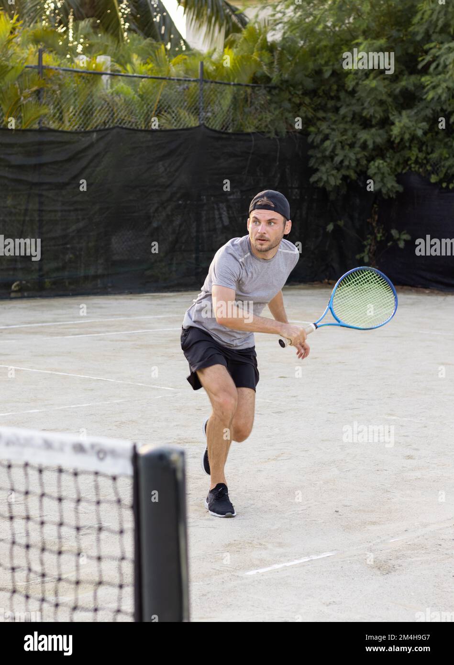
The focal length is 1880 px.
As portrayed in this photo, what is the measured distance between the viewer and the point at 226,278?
350 inches

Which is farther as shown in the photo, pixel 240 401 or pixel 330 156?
pixel 330 156

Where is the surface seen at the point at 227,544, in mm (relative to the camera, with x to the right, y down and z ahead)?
(4, 916, 8102)

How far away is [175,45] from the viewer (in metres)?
51.0

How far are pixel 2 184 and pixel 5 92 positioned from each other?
1.35m

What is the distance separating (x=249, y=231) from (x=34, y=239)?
18.9 meters

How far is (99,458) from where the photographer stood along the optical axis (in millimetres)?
4070

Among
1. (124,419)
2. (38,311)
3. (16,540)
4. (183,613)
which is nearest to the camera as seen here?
(183,613)

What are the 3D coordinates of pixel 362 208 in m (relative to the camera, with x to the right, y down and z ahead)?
(2.50, -2.29, 34.60)

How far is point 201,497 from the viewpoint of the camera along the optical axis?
9451 mm

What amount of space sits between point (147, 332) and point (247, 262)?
12538 mm

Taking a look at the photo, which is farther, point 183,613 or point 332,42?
point 332,42

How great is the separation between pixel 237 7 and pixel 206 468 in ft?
135

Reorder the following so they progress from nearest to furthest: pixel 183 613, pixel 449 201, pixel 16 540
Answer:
pixel 183 613 → pixel 16 540 → pixel 449 201

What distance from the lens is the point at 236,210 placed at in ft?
106

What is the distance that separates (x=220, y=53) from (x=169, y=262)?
242 inches

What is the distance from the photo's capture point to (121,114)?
3053cm

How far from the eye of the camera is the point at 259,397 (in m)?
14.3

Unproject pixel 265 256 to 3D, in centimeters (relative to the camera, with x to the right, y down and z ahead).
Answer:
(19, -37, 915)

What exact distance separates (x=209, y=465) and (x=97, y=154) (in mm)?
20373

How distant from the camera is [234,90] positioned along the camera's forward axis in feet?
107

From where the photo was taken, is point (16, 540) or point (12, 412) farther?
point (12, 412)

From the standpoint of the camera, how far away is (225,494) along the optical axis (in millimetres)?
8917
